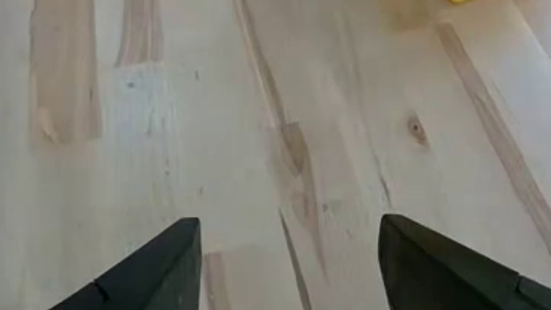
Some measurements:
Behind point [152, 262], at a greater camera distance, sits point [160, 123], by 200 millimetres.
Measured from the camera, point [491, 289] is 75 millimetres away.
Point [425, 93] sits 288 millimetres from the camera.
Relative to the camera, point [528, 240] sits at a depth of 244 millimetres.
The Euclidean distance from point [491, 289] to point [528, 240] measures 193 millimetres.
